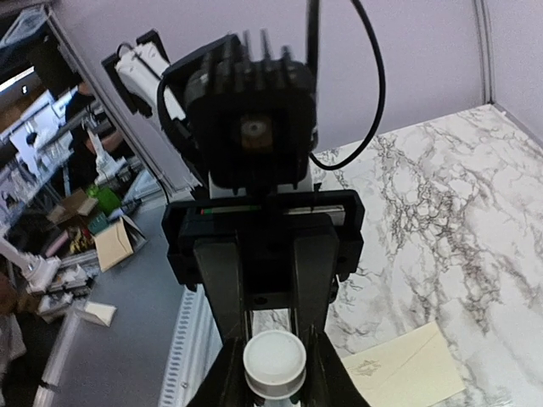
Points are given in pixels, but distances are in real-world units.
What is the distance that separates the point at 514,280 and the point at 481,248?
7.9 centimetres

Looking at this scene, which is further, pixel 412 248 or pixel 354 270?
pixel 412 248

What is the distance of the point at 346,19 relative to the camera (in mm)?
571

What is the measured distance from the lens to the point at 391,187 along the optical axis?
1.823 ft

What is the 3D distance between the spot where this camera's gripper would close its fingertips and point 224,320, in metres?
0.021

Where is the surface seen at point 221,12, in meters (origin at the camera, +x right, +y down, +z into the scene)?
(-0.098, -0.434, 0.570)

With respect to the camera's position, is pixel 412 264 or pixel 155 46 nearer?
pixel 155 46

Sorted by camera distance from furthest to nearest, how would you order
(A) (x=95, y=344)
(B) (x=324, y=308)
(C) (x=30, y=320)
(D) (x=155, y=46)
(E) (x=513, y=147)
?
(C) (x=30, y=320)
(A) (x=95, y=344)
(E) (x=513, y=147)
(D) (x=155, y=46)
(B) (x=324, y=308)

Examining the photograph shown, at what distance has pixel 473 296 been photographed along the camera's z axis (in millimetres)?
330

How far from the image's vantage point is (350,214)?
146mm

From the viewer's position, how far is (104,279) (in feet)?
2.402

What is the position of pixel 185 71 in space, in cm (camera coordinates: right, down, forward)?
(-4.6, -7.6, 15.5)

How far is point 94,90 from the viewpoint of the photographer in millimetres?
682

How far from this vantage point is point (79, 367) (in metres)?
0.518

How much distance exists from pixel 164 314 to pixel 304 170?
557 millimetres

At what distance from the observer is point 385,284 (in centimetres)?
41.4

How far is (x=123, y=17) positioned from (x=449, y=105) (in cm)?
90.3

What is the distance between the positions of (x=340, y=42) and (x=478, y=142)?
1.307 feet

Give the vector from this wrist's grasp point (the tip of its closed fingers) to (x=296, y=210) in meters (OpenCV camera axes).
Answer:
(0.014, -0.047, 0.047)

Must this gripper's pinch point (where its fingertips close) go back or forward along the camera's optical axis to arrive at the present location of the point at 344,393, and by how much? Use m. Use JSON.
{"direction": "back", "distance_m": 0.033}

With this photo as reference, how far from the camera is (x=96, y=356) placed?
0.528m

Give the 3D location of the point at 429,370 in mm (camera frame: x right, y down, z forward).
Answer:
(211, 217, 290)

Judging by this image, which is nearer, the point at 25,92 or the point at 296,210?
the point at 296,210

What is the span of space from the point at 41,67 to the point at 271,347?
1.058 meters

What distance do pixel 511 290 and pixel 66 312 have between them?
42.01 inches

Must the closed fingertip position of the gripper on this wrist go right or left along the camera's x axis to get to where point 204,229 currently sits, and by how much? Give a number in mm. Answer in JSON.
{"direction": "left", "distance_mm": 28}

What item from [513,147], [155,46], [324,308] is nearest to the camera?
[324,308]
